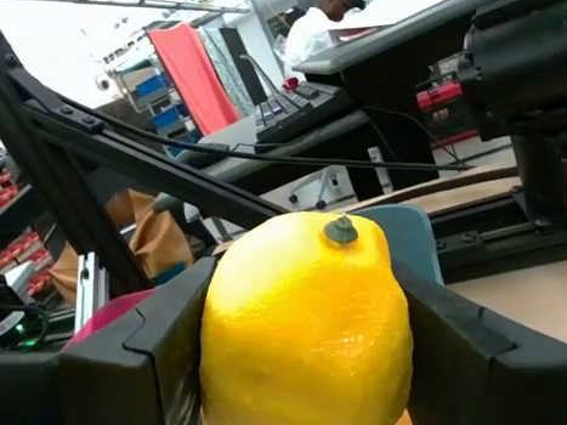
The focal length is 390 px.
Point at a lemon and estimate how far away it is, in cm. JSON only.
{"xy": [307, 334], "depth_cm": 7.8}
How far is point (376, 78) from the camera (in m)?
0.57
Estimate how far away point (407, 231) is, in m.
0.24
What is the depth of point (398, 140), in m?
0.60
